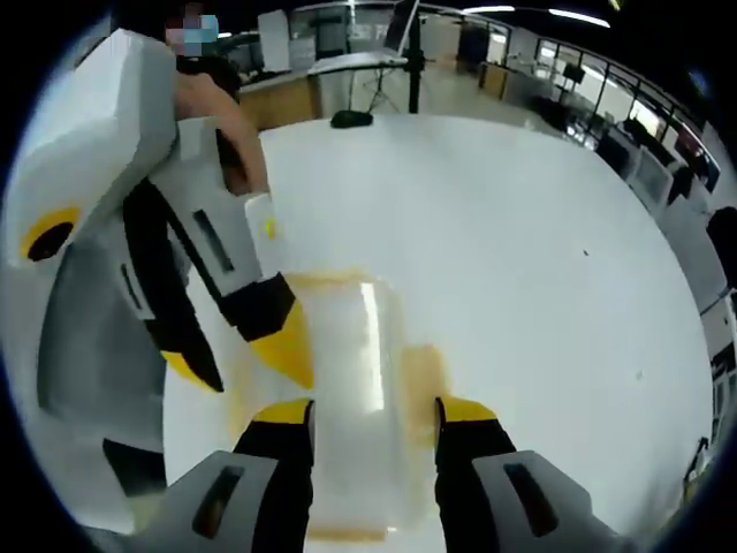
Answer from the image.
Need depth of the surface at (347,333) from the camera. Reply in plain English. About 9 in from the camera.
Need depth of the surface at (287,190) from the camera. Reply in plain English. About 14 in from the camera.
Need depth of the surface at (477,368) from the camera. Reply in plain English. About 8 in from the camera.
Need depth of the surface at (301,366) from the camera. Reply in plain English. About 4 in from the camera.
Need depth of the surface at (492,263) from the camera. Reply in plain English. About 10 in from the camera.
